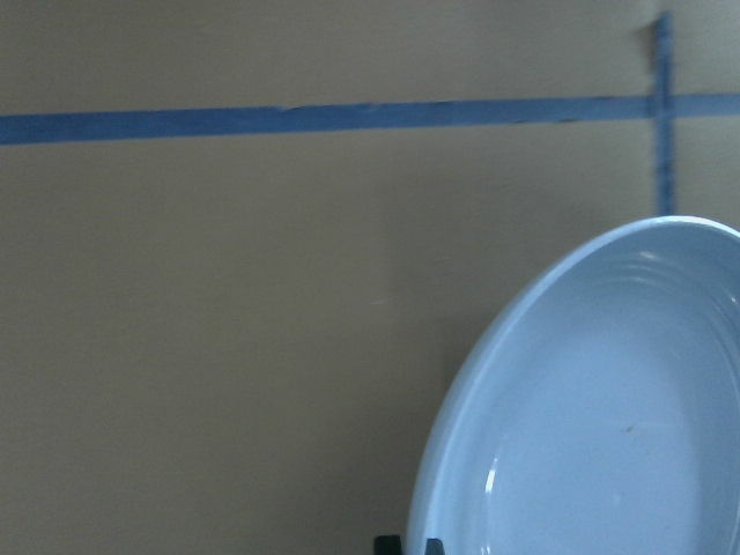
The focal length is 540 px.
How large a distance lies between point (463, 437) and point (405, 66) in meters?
0.140

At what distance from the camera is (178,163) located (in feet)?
0.619

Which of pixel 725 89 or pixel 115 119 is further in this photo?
pixel 725 89

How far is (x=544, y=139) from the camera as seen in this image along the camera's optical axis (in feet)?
0.738

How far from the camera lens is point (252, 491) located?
19.8cm

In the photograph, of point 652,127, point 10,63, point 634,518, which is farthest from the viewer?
point 652,127

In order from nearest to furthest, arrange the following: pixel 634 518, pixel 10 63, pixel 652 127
pixel 10 63 → pixel 634 518 → pixel 652 127

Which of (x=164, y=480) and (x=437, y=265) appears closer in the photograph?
(x=164, y=480)

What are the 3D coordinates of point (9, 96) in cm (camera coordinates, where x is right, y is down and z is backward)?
(-11.8, -6.0, -17.5)

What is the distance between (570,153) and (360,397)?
0.442 feet

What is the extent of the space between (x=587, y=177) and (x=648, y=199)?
0.032 m

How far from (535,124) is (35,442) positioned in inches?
8.72

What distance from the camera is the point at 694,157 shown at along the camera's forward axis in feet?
0.803

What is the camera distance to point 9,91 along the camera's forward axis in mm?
175

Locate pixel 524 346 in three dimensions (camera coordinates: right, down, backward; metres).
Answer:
(0.053, 0.023, -0.186)

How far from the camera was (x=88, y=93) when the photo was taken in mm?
181

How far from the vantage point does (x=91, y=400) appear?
7.23 inches

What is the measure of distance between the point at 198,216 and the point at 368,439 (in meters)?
0.106

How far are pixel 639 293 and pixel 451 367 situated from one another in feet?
0.248

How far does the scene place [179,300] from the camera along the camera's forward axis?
0.190 m

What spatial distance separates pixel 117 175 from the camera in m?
0.184

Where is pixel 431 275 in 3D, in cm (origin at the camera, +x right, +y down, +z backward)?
(2.4, -0.2, -21.4)
